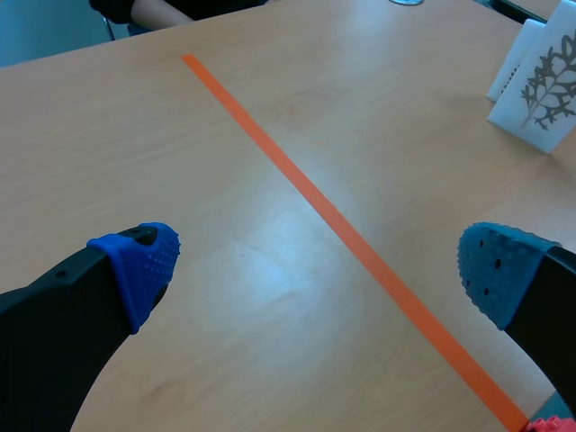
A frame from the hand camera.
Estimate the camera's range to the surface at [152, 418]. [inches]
10.0 inches

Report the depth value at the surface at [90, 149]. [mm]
404 millimetres

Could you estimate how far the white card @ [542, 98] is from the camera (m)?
0.427 metres

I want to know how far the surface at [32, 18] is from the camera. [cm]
85.7 centimetres

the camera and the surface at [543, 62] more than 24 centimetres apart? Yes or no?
yes

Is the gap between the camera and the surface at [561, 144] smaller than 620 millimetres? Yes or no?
yes

